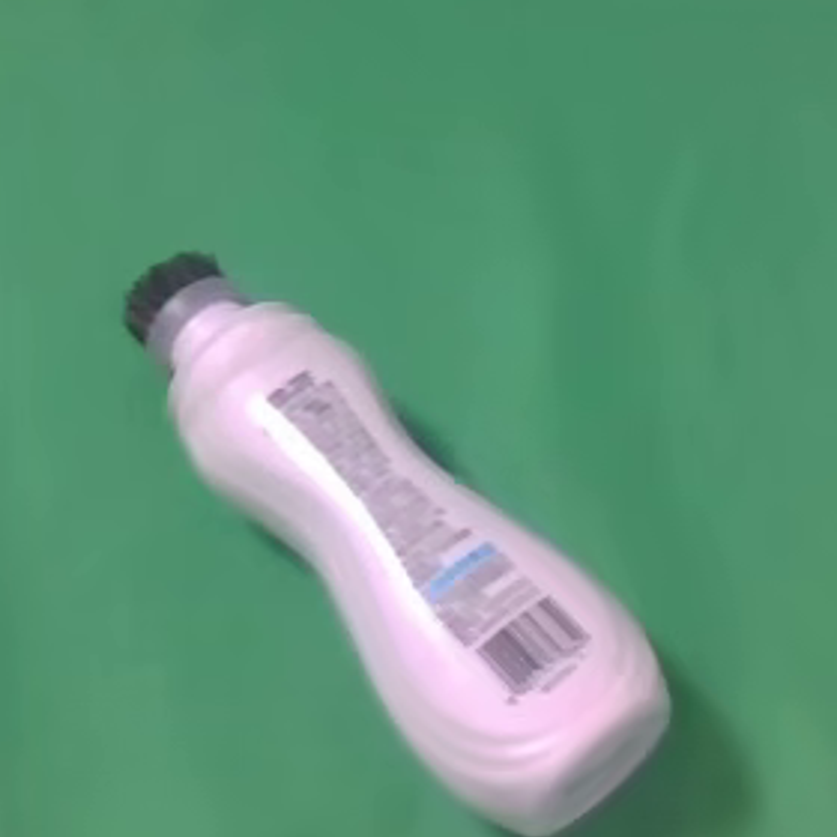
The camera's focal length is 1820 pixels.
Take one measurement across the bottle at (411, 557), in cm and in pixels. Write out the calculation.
Actual size ≈ 15.7 cm
Opposite edges: (158, 267), (613, 787)
Size in the image = sqrt((613 - 158)^2 + (787 - 267)^2) = 691 px
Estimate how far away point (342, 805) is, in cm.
36.6
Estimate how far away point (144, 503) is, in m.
0.414
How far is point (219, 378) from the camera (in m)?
0.403
